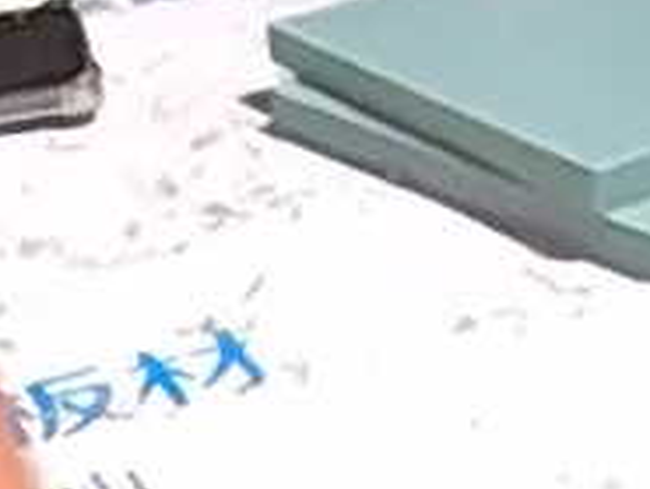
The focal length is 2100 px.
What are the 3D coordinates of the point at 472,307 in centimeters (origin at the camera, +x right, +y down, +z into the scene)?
(3.4, 1.5, 48.2)

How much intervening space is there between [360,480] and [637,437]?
0.190 feet

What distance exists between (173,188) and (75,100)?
0.194ft

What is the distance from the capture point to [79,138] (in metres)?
0.598

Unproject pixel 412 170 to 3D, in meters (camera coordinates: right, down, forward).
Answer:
(0.023, -0.019, 0.542)

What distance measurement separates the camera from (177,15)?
0.678 m

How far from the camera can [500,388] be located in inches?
17.83

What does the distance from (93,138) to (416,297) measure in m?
0.143

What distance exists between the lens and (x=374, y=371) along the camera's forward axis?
465 millimetres

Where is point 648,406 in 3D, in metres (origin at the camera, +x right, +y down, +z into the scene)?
(0.068, 0.034, 0.439)

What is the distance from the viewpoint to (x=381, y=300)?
0.490m

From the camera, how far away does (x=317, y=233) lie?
1.732 ft

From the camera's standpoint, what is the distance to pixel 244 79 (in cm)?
61.3

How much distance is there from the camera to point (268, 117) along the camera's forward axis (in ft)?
1.942

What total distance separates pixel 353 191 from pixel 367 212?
13 mm

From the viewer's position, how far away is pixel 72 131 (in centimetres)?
59.8

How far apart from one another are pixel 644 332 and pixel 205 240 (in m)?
0.118
